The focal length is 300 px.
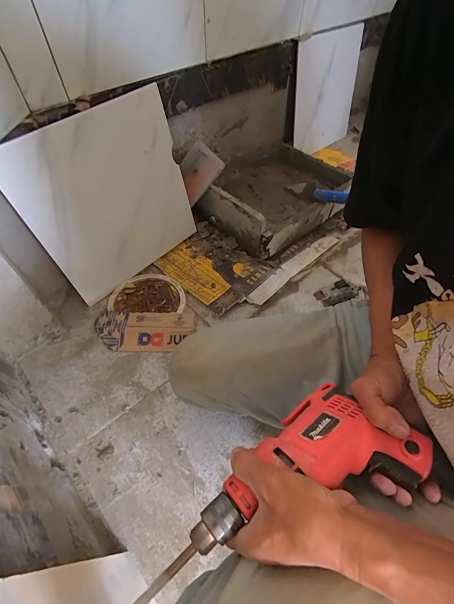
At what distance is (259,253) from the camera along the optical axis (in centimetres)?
89.4

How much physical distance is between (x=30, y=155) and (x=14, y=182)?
0.203 ft

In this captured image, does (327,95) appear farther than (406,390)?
Yes

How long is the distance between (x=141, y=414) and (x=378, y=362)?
496 millimetres

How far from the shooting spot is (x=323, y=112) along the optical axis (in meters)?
1.215

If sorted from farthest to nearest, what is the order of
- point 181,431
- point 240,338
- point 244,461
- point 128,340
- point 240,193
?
point 240,193
point 128,340
point 181,431
point 240,338
point 244,461

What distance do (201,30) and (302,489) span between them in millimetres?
984

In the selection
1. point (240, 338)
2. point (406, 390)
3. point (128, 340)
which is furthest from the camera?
point (128, 340)

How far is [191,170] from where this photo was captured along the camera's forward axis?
0.886 metres

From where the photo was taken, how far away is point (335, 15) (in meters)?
1.025

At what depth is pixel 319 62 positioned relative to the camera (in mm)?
1079

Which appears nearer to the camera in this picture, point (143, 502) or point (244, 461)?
point (244, 461)

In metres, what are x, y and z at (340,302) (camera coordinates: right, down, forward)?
(0.195, 0.002, 0.515)

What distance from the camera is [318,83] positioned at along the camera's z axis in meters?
1.124

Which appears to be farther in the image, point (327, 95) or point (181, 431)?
point (327, 95)

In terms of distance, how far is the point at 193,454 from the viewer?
59.5cm

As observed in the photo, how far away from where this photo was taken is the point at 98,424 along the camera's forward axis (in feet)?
2.066

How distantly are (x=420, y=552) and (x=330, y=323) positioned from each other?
0.289 metres

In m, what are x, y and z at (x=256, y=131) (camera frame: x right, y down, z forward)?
(0.113, -0.635, 1.136)

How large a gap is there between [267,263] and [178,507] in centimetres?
63.4

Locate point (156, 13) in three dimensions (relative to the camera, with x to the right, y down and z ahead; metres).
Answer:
(-0.153, -0.634, 0.675)

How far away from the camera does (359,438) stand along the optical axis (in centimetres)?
29.3

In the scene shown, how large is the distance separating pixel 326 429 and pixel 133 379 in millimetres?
509
